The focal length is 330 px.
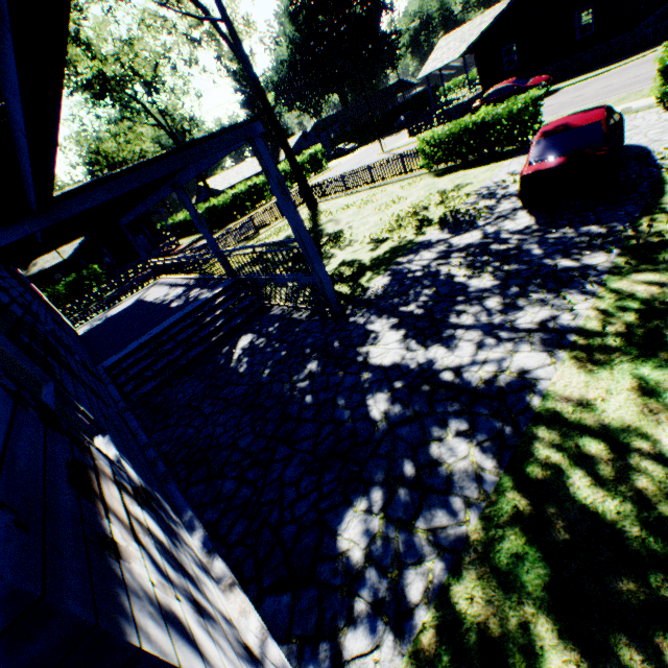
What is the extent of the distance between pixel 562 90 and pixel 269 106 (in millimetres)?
18633

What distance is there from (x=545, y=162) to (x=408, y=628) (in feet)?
29.9

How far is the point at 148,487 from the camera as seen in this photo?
337 cm

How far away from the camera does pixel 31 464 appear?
5.45ft

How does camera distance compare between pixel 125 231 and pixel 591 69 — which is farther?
pixel 591 69

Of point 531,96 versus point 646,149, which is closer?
point 646,149

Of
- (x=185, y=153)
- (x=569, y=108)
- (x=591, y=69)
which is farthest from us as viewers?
(x=591, y=69)

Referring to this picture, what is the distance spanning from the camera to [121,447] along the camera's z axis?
380cm

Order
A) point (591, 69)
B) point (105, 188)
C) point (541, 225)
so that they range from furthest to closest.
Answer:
point (591, 69), point (541, 225), point (105, 188)

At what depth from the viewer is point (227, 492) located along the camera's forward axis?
508 cm

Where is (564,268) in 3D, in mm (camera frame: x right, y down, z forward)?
(4239, -1202, 6152)

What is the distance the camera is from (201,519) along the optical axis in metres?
4.85

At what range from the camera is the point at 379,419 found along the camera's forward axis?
198 inches

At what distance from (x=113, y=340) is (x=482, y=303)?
38.7 ft

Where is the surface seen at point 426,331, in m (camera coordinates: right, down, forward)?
(1.75, -0.05, 6.32)

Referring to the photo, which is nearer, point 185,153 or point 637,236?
point 185,153

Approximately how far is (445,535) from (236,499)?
299 centimetres

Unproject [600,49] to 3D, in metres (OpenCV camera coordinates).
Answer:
(18.94, -20.20, 23.72)

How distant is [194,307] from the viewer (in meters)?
10.4

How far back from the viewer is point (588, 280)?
5.62m

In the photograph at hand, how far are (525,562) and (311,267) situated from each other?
21.1ft

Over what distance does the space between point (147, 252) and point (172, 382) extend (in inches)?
1664

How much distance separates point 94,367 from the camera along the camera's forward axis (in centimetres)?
866
